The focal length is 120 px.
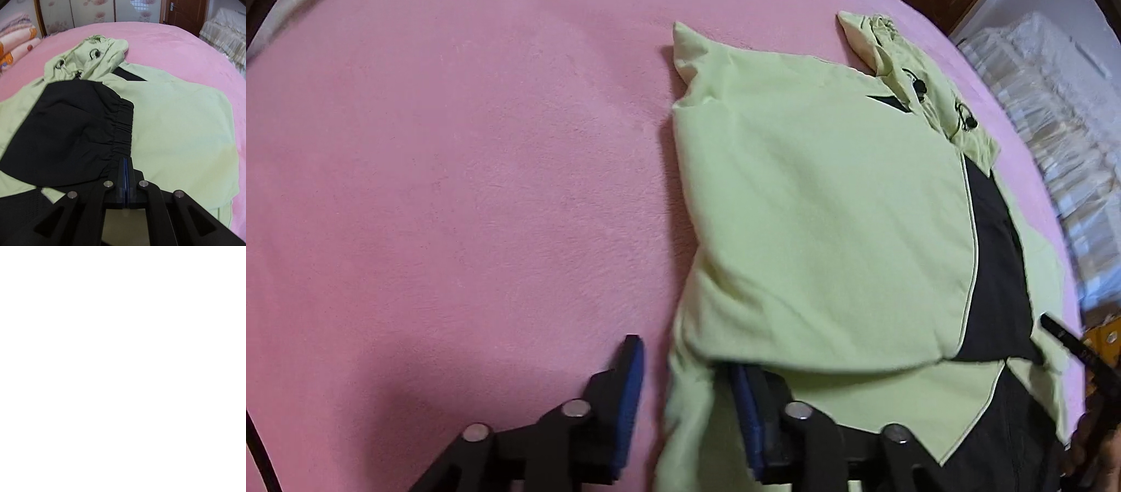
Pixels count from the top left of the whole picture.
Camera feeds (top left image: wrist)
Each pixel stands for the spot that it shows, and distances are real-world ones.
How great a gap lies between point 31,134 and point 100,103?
0.128 meters

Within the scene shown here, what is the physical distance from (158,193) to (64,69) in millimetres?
304

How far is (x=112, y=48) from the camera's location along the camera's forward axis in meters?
0.258

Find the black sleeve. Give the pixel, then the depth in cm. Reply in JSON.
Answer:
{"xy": [67, 136], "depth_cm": 14.3}

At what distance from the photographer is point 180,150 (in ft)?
0.424

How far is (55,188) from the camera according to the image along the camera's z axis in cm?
11.1

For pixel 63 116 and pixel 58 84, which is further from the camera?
pixel 58 84

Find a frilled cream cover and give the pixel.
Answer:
(241, 41)

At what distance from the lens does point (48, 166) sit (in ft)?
0.399

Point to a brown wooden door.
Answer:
[183,13]

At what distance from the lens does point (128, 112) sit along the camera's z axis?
16.3 centimetres

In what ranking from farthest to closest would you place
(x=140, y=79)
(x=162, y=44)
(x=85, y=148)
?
(x=162, y=44) > (x=140, y=79) > (x=85, y=148)

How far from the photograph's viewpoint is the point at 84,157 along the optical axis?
13.2 cm

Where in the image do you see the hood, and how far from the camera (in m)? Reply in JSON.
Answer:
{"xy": [95, 55], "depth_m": 0.238}

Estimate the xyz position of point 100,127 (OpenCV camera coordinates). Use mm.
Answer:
(-30, 6, 151)

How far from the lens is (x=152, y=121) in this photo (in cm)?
15.7

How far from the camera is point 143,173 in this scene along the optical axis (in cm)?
12.0

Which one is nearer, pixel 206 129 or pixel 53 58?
pixel 206 129

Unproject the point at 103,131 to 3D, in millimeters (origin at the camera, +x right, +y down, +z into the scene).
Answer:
(-25, 11, 149)

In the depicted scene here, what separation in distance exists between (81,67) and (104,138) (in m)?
0.203

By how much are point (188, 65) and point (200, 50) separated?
0.278 meters
